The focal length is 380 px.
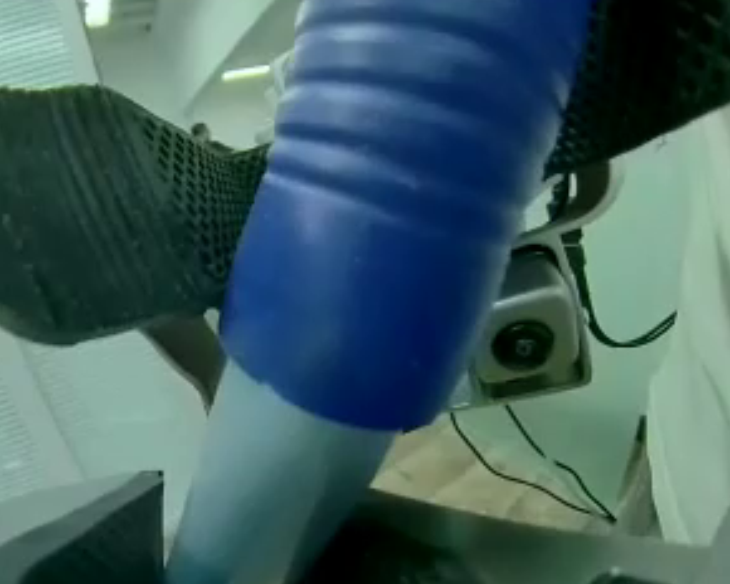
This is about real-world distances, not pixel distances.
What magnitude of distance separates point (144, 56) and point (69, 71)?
4125 millimetres

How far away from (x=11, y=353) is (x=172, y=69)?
14.785ft

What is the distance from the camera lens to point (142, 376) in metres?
1.015

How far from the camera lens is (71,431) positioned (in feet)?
2.907

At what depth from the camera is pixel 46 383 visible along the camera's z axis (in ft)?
2.686

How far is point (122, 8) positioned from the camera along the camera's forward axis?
3168 millimetres

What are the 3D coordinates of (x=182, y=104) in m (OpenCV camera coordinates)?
(-2.119, -2.421, 4.096)

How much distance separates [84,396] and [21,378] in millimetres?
202

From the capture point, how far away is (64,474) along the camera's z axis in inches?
34.71

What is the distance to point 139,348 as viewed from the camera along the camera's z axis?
3.275 feet

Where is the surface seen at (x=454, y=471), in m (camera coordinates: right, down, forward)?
(0.374, 0.679, 1.484)

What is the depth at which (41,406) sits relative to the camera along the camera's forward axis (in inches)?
32.05

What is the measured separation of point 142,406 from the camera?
103.0 centimetres

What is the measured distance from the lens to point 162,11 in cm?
332.6

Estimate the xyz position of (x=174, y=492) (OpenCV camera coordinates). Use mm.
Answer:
(-620, 736, 1149)
